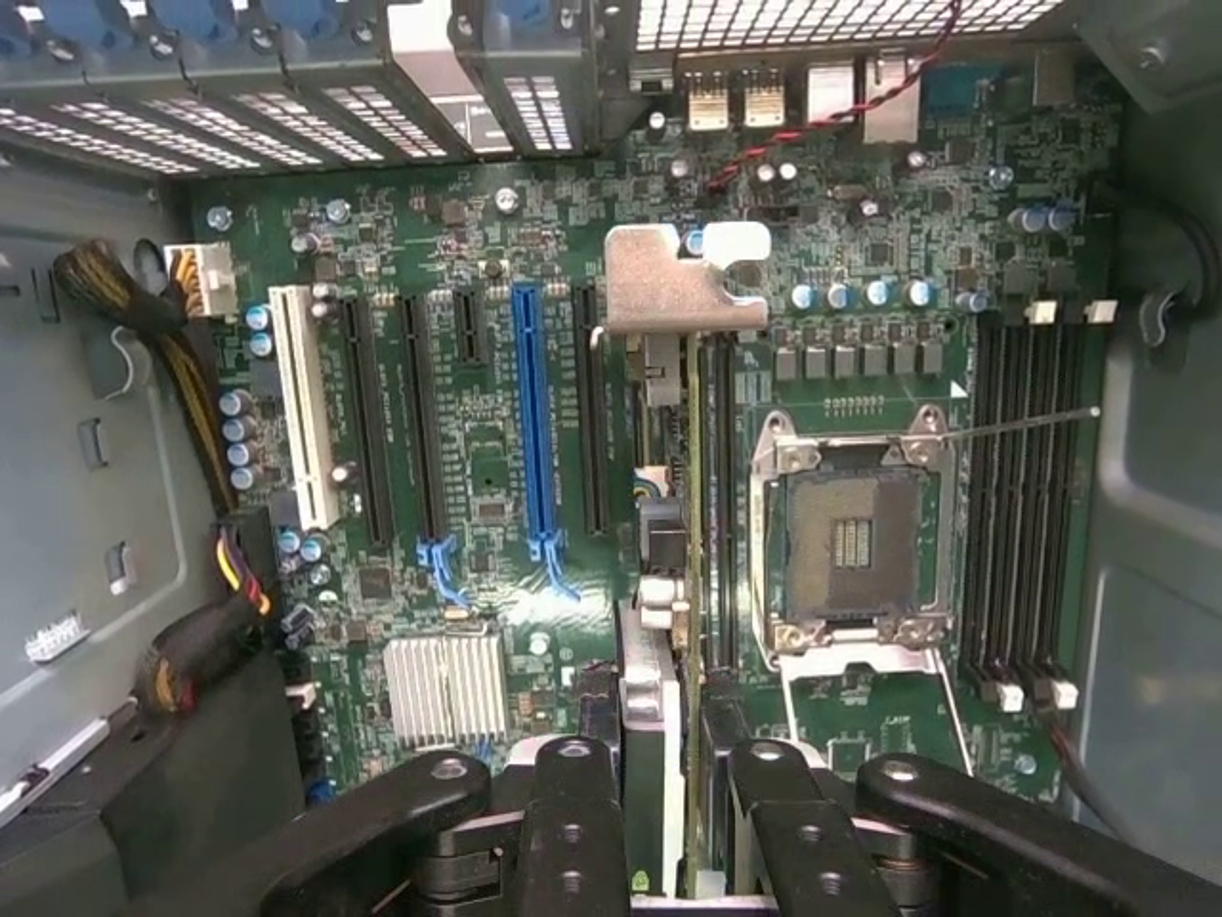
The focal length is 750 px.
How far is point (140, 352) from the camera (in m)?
0.229
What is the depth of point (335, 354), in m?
0.270
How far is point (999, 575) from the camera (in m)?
0.284
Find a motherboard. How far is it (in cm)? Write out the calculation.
Position in the image: (493, 447)
Edges: (232, 420), (1093, 434)
Size in the image = √((1093 − 232)² + (434 − 420)²) = 861 px
Real size ≈ 31.5 cm
Distance from the camera = focal length × real size ÷ size in the image = 750 × 31.5 ÷ 861 = 27.4 cm
